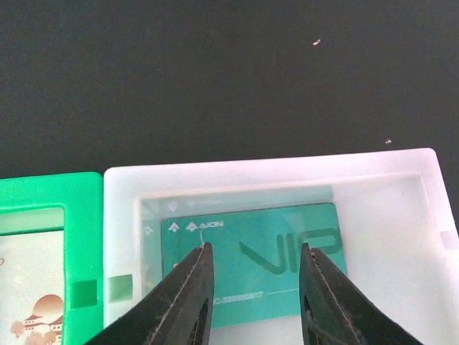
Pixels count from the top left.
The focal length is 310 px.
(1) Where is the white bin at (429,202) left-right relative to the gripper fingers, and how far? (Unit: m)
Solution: It comes to 0.065 m to the right.
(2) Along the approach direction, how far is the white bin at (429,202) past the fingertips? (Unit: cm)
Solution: 2.7 cm more.
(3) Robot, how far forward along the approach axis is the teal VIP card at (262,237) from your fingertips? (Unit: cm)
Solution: Looks like 6.1 cm.
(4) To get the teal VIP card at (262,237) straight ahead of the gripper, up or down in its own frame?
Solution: It's down in the gripper's frame.
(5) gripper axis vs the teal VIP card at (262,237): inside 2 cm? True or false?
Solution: false
